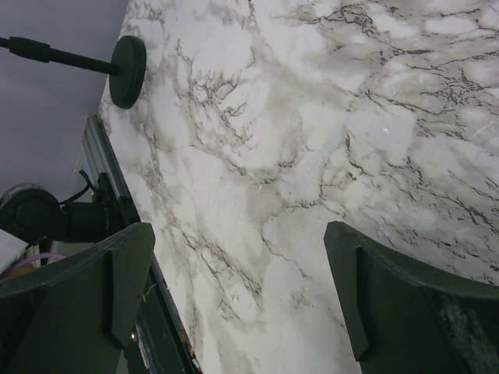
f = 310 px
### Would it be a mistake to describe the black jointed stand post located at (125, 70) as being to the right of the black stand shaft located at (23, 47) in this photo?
no

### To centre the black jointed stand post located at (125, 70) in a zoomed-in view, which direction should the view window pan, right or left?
left

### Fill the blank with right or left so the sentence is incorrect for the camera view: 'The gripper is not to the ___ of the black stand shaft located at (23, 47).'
right

